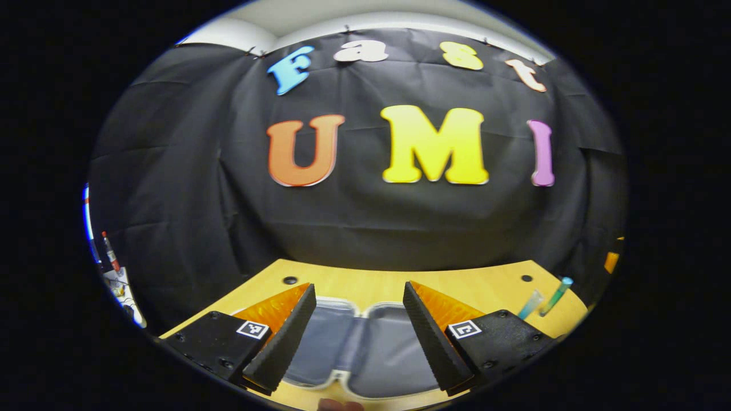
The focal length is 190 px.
the spot at pixel x=503, y=197 depth (from camera): 46.4 centimeters.
depth to the spot at pixel x=322, y=334: 25.4 centimeters.
the spot at pixel x=467, y=88 depth estimate: 42.8 centimeters.
distance from camera to the spot at pixel x=332, y=103: 53.8 centimeters.
the spot at pixel x=419, y=299 camera depth: 11.1 centimeters.
Euclidean the spot at pixel x=270, y=308–the spot at pixel x=332, y=103: 66.9 centimeters.
farther target (the spot at pixel x=310, y=265, the spot at pixel x=270, y=308): The spot at pixel x=310, y=265.
direct distance the spot at pixel x=310, y=265–the spot at pixel x=467, y=88: 92.3 centimeters.
